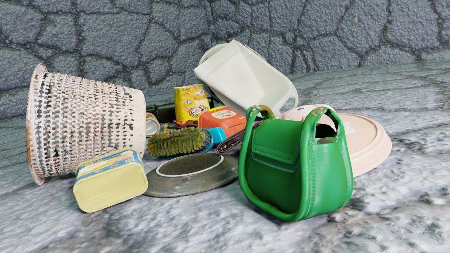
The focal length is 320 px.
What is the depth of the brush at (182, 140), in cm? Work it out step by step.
Edge pixels: (146, 149), (209, 135)
Real span across the line of sight ≈ 12.8 cm
Apparent span = √((209 − 146)² + (149 − 135)²) = 65 px
Depth = focal length × real span / apparent span = 320 × 12.8 / 65 = 63.0 cm
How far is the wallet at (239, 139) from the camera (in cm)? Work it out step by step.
Edge pixels: (216, 151), (262, 120)
Real span across the line of sight ≈ 10.2 cm
Apparent span = √((262 − 216)² + (151 − 120)²) = 55 px
Depth = focal length × real span / apparent span = 320 × 10.2 / 55 = 59.3 cm
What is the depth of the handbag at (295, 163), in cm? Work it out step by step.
Edge pixels: (313, 109), (313, 217)
Real span across the line of sight ≈ 12.1 cm
Apparent span = 217 − 109 = 108 px
Depth = focal length × real span / apparent span = 320 × 12.1 / 108 = 35.9 cm
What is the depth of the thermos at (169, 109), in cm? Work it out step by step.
Edge pixels: (146, 111), (213, 103)
Real span across the line of sight ≈ 23.5 cm
Apparent span = √((213 − 146)² + (111 − 103)²) = 67 px
Depth = focal length × real span / apparent span = 320 × 23.5 / 67 = 112.2 cm
